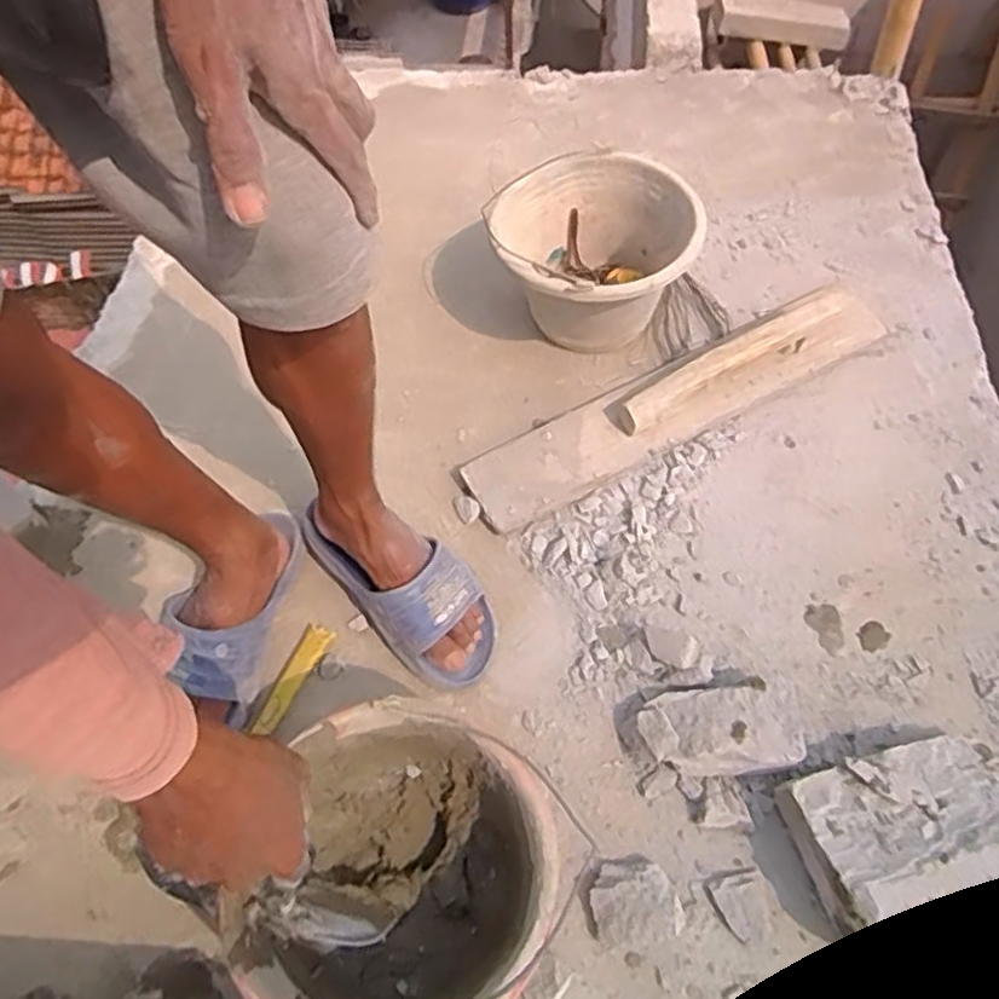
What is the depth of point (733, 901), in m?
0.676
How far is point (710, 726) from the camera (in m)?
0.729
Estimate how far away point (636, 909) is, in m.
0.660
